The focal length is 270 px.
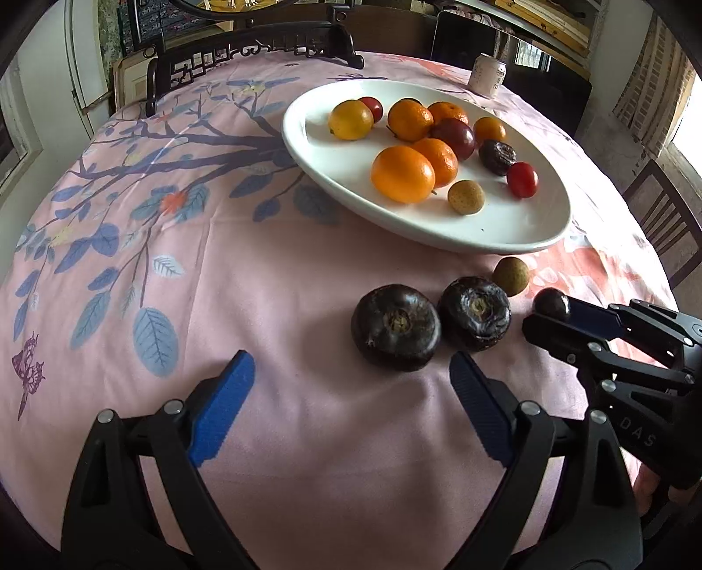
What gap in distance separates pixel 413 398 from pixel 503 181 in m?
0.21

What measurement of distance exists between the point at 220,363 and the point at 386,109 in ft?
0.92

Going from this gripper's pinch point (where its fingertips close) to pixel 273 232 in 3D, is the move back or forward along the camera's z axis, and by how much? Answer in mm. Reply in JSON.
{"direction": "forward", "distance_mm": 27}

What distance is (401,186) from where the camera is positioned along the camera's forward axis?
0.505 feet

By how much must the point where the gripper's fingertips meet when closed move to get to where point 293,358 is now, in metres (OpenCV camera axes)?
(-0.027, 0.003, -0.010)

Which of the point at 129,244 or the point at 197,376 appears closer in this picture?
the point at 197,376

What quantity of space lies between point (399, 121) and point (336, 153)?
0.211 ft

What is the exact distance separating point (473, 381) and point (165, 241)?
0.19 metres

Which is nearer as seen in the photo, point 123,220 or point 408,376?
point 408,376

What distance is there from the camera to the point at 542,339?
0.12 meters

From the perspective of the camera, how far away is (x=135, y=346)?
0.355 feet

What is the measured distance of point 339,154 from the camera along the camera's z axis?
7.74 inches

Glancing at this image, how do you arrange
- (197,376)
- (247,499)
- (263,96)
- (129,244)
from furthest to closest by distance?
(263,96) > (129,244) > (197,376) > (247,499)

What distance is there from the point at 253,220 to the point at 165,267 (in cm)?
6.5

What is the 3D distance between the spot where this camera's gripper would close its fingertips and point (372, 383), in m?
0.02

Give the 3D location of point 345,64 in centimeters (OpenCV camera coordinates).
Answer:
(-1.2, -41.1, 39.9)

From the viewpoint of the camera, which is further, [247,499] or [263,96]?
[263,96]

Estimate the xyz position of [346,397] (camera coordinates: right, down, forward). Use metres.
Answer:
(-0.002, 0.054, 0.113)

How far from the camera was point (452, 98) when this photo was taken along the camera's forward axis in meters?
0.26

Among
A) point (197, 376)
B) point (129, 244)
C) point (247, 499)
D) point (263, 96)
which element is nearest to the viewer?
point (247, 499)

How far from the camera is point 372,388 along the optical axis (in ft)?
0.38

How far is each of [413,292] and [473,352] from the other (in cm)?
4.4

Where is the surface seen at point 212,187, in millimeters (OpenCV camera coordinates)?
(-104, -68, 176)

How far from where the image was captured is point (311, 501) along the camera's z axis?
0.08 m

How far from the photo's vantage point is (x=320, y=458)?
9.7 centimetres

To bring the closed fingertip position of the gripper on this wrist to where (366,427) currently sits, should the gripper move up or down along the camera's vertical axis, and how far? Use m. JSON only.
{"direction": "down", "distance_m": 0.031}

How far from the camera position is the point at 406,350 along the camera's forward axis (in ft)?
0.36
